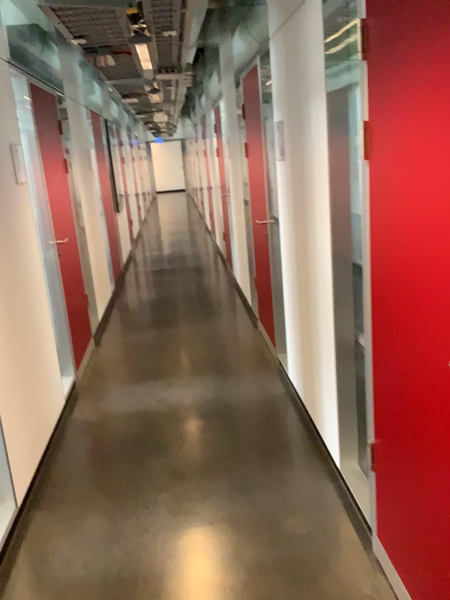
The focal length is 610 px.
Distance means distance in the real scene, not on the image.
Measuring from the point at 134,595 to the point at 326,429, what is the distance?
1343mm

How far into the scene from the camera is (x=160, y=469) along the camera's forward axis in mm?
3193

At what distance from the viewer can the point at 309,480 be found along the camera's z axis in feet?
9.70

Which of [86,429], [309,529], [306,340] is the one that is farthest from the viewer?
[86,429]

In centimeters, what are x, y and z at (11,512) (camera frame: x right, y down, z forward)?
(-93, 93, 263)

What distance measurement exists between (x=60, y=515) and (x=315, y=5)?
2476mm

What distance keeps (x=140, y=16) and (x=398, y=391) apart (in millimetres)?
2424

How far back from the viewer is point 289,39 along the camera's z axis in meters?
3.09

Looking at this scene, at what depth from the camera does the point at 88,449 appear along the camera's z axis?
3.49 meters

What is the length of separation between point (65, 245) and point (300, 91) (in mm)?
2284

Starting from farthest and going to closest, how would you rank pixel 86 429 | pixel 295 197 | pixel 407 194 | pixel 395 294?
pixel 86 429, pixel 295 197, pixel 395 294, pixel 407 194

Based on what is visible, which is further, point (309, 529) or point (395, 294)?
point (309, 529)

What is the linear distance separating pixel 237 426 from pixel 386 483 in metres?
1.58

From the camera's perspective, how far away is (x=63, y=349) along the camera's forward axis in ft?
13.7

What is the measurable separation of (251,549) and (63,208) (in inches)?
117

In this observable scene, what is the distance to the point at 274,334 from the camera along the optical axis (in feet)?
15.4

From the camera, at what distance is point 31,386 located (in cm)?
315

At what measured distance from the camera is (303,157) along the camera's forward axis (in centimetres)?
281

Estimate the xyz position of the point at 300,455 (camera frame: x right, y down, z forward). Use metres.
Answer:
(0.40, 0.82, 3.22)

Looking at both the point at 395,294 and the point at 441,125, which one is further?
the point at 395,294

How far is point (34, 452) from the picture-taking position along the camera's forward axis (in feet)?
10.1

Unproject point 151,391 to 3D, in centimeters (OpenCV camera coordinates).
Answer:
(-52, 65, 432)

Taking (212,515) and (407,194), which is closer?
(407,194)
